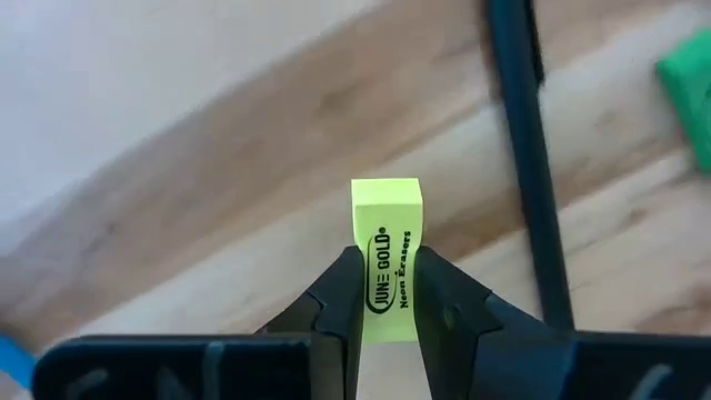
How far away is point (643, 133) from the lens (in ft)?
0.39

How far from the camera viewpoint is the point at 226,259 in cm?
12.6

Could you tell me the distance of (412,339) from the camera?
0.10m

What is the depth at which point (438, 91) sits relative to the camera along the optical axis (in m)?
0.11

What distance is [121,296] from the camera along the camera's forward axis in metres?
0.13

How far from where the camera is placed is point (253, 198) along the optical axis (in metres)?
0.12

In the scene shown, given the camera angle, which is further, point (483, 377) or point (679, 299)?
point (679, 299)

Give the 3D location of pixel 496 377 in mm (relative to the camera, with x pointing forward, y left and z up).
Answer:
(53, -20, -26)

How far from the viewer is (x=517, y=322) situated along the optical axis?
2.48 inches

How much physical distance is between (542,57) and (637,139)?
44 mm

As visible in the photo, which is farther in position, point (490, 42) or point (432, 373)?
point (490, 42)

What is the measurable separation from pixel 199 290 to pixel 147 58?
7.9cm

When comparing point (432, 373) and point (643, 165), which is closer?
point (432, 373)

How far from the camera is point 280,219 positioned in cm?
12.3

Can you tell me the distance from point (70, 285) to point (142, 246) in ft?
0.10

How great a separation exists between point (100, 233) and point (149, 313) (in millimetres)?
33

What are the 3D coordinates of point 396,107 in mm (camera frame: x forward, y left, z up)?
(115, -12, 31)

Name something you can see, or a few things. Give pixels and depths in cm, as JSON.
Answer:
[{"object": "dark pen", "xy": [532, 167], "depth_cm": 11.6}, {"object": "small yellow eraser", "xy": [388, 247], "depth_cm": 9.7}]
